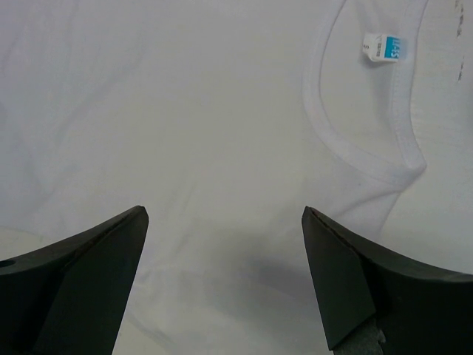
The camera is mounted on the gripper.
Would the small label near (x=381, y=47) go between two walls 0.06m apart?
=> Yes
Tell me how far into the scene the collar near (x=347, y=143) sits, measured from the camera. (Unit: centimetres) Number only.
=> 23.2
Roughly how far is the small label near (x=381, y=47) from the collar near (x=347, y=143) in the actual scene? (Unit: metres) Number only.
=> 0.079
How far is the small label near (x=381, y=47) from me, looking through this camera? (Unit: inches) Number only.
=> 8.8
